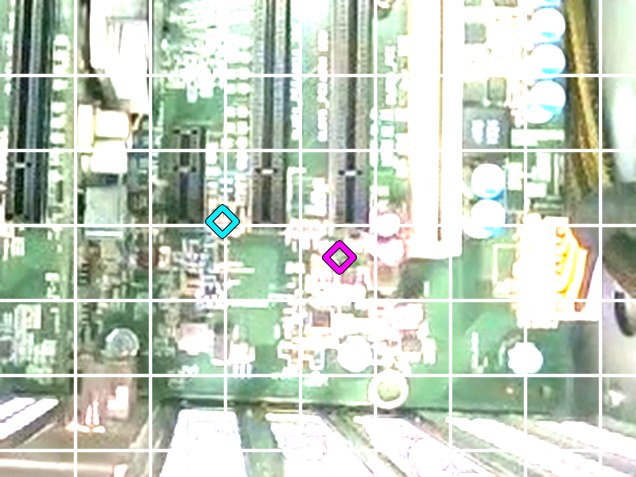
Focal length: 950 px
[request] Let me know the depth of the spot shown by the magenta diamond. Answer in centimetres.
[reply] ~24.4 cm
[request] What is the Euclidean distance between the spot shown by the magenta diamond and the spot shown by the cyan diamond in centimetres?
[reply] ~3.1 cm
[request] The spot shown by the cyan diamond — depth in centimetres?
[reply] ~24.1 cm
